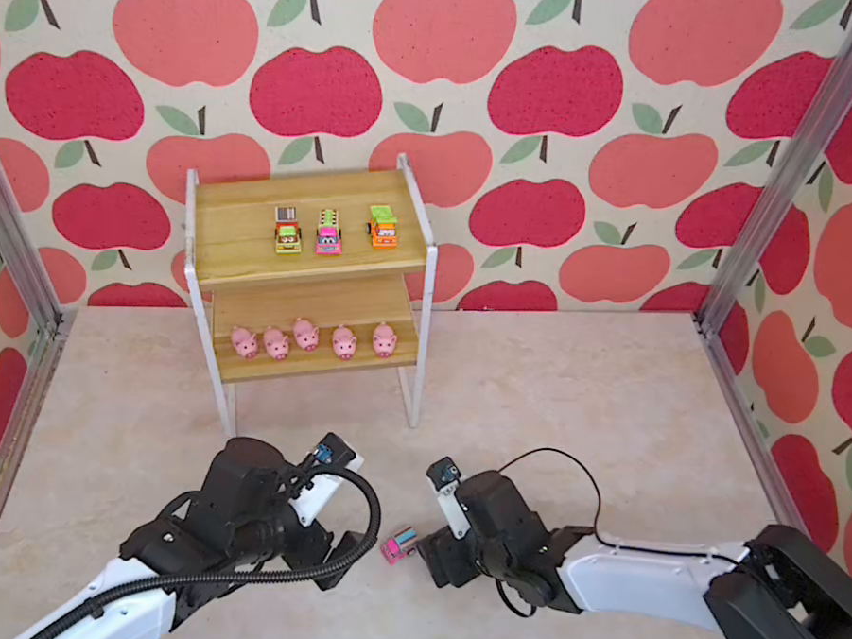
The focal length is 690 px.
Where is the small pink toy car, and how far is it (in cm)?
(329, 243), 82.1 cm
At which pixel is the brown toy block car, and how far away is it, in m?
(288, 233), 0.825 m
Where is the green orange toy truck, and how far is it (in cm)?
(382, 229), 83.1 cm
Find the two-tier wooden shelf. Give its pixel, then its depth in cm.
(292, 280), 81.6 cm
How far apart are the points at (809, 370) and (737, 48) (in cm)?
46.1
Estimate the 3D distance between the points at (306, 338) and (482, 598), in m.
0.42
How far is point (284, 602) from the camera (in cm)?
90.9
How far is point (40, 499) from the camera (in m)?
1.01
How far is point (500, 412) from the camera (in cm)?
110.3
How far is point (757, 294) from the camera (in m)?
1.14
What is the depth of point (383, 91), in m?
0.97
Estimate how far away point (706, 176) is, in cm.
107.2
